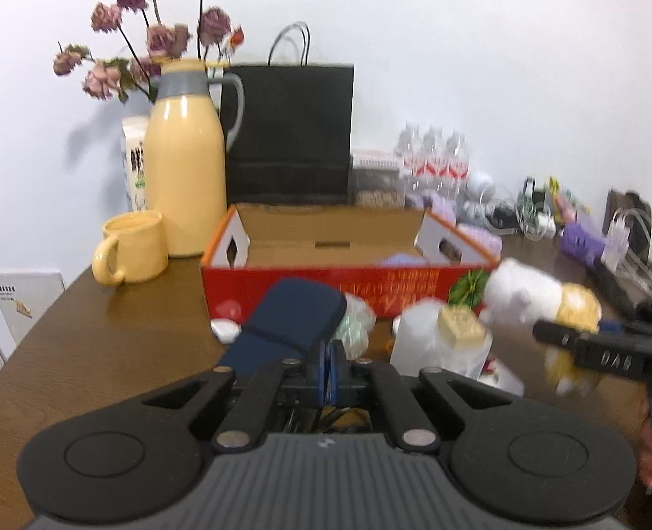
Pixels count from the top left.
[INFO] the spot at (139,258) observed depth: 38.2 cm
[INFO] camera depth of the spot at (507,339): 31.2 cm
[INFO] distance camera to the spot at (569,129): 72.1 cm
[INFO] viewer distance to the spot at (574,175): 79.1 cm
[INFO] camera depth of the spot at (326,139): 57.2 cm
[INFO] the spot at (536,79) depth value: 64.9 cm
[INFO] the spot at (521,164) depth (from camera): 75.9 cm
